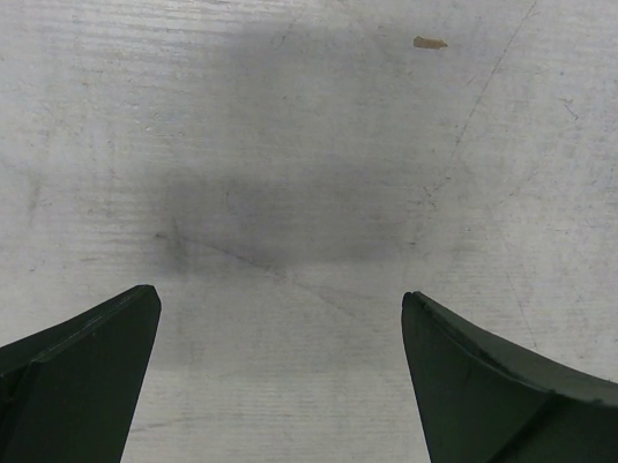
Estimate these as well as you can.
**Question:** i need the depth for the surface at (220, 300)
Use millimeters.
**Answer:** I'd say 191 mm.

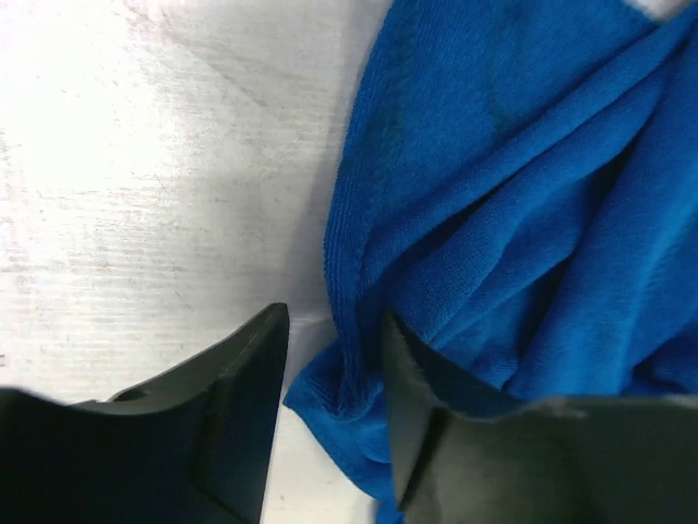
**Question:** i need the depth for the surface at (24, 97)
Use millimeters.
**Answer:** I'd say 113 mm.

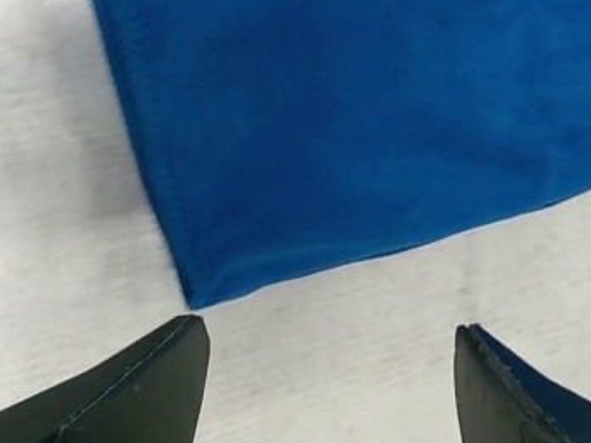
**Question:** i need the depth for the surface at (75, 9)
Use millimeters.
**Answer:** I'd say 209 mm.

